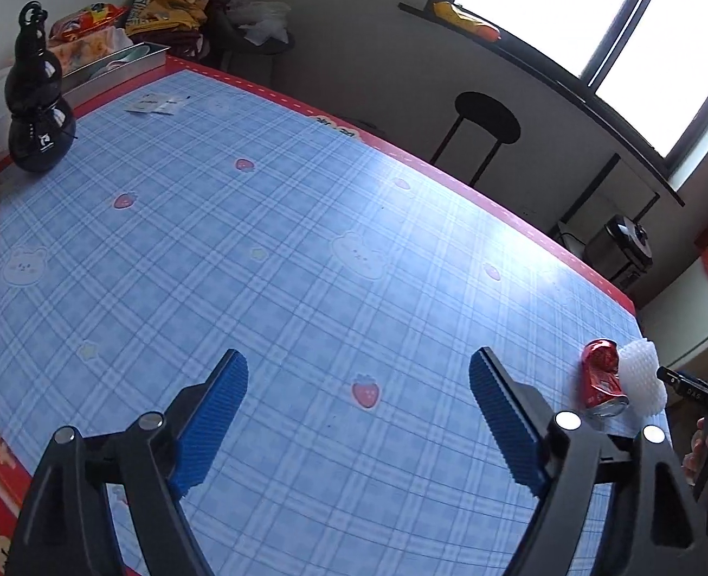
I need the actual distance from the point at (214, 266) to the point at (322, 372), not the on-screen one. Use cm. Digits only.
14.1

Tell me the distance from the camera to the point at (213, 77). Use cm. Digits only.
51.0

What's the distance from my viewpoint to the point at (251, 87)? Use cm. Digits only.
52.1

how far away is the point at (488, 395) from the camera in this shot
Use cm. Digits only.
9.2

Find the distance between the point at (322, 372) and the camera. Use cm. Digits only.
27.6

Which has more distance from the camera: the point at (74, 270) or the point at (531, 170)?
point at (531, 170)

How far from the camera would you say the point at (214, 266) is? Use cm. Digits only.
29.8

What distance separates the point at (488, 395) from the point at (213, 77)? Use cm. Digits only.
67.9

